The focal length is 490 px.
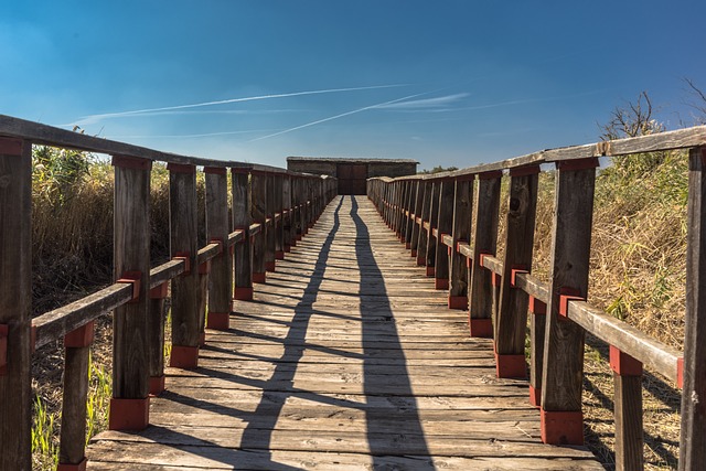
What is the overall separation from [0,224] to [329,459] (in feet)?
5.45

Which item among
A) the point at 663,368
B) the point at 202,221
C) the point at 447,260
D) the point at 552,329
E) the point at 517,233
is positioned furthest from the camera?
the point at 202,221

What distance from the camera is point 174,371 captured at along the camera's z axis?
329cm

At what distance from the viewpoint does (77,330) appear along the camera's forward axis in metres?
2.08

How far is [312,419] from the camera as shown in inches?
106

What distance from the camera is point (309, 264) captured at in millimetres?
7383

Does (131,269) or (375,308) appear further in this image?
(375,308)

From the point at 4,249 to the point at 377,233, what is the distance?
1030 centimetres

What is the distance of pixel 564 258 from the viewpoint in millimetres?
2404

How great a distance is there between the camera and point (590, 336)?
4.72 m

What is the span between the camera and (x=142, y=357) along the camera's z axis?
260cm

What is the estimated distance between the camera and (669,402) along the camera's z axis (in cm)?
341

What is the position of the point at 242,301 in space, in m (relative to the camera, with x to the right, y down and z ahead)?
(-1.14, 0.68, 5.07)

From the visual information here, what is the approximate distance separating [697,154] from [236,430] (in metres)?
2.33

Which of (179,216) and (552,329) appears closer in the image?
(552,329)

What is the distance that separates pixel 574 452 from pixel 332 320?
250cm

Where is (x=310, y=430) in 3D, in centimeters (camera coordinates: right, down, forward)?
(-22, 102, 257)

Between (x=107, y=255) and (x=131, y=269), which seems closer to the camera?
(x=131, y=269)

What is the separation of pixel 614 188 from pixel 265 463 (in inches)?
271

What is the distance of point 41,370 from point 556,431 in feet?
16.3

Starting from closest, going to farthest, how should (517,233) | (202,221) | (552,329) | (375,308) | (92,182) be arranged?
(552,329) < (517,233) < (375,308) < (92,182) < (202,221)

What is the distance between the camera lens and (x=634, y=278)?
490 cm

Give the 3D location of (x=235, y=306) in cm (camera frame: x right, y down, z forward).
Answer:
(-116, 70, 488)
